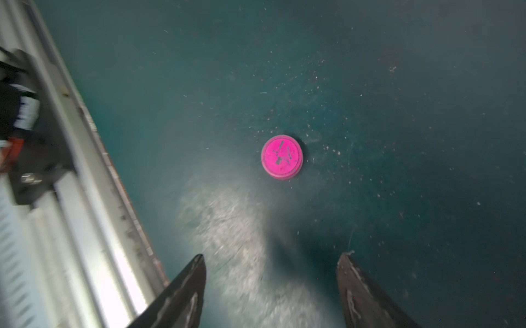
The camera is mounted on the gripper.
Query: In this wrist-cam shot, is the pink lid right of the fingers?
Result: yes
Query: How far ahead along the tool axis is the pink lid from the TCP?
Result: Around 7.2 centimetres forward.
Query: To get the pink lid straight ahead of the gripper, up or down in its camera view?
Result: Head up to aim at the pink lid.
